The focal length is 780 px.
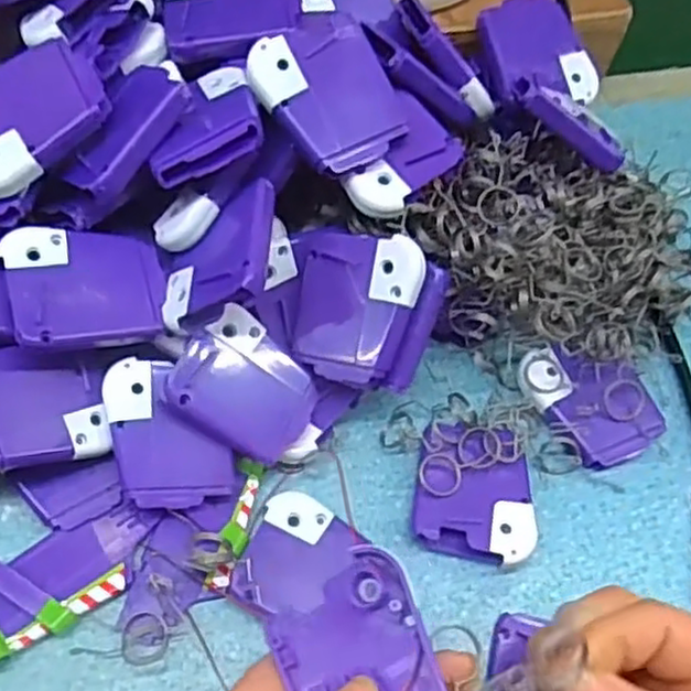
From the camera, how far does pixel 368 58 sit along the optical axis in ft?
1.108

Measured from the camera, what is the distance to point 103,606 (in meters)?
0.310

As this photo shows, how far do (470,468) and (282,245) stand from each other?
5.05 inches

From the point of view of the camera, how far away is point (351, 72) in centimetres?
33.3

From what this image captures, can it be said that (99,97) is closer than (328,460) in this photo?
Yes

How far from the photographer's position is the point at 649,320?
0.392 metres

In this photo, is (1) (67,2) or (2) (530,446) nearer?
(1) (67,2)

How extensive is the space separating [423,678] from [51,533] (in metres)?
0.168

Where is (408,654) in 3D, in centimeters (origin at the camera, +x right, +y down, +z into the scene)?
(2.0, 9.9, 24.7)

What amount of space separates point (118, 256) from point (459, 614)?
20.6 centimetres

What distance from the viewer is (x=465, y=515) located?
1.091 feet

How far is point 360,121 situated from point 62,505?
0.665 feet

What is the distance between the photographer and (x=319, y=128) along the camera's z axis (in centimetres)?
32.4

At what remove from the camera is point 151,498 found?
0.316 meters

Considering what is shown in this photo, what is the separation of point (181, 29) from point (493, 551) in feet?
0.853

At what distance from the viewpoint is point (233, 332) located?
13.04 inches

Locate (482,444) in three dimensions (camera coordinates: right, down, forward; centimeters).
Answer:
(6.1, 4.5, 35.3)

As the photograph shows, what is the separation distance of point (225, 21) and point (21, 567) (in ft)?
0.811

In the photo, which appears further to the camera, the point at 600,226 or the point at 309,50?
the point at 600,226

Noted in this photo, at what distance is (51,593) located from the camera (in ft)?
0.995

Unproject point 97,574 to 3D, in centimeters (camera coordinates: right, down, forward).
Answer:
(-10.1, 9.3, 31.1)
